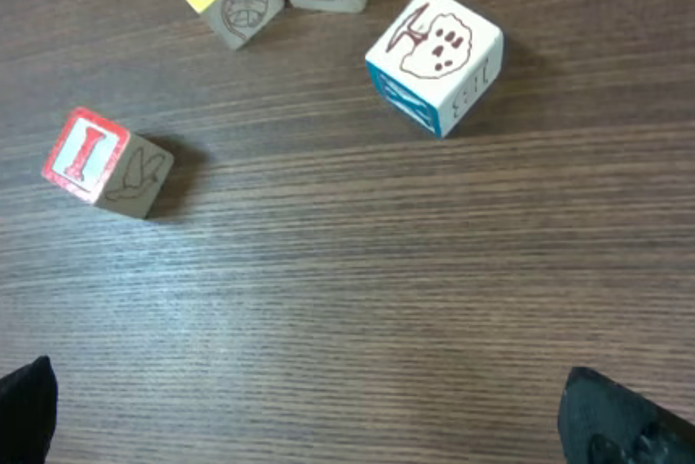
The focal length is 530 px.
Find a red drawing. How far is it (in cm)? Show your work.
Location: (437, 57)
Opposite edges: (406, 70), (458, 18)
Span in pixels = sqrt((458 - 406)^2 + (70 - 18)^2) = 74 px
Actual span ≈ 2.2 cm
Distance = focal length * actual span / span in pixels = 530 * 2.2 / 74 = 15.8 cm
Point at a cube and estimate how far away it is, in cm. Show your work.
Location: (107, 164)
Opposite edges: (58, 140), (157, 192)
Span in pixels = sqrt((157 - 58)^2 + (192 - 140)^2) = 112 px
Actual span ≈ 4.0 cm
Distance = focal length * actual span / span in pixels = 530 * 4.0 / 112 = 18.9 cm
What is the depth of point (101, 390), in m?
0.201
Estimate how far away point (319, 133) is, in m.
0.196
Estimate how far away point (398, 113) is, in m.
0.188
